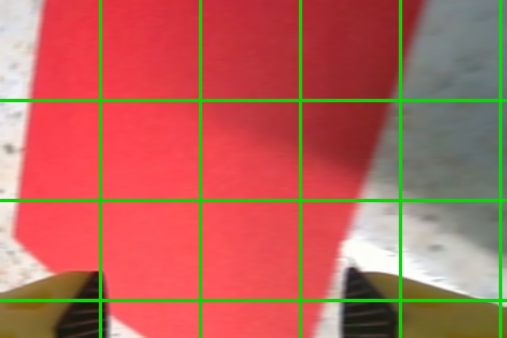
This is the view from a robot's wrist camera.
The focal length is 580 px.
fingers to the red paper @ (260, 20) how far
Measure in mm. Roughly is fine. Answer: About 57 millimetres.
